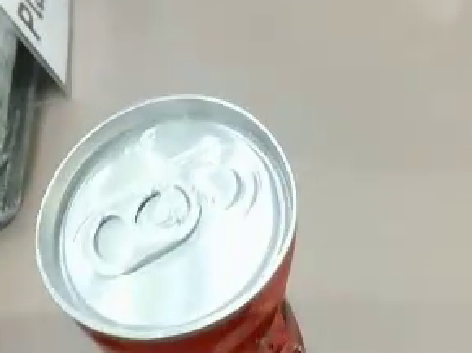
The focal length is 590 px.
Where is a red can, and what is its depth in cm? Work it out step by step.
Pixel: (168, 218)
Edge pixels: (40, 267), (292, 251)
Size in pixels = √((292 − 40)² + (267 − 251)²) = 253 px
True size ≈ 4.8 cm
Distance = focal length × true size / size in pixels = 590 × 4.8 / 253 = 11.2 cm
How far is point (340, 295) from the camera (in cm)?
22.8
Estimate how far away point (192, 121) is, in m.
0.124
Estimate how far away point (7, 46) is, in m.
0.272
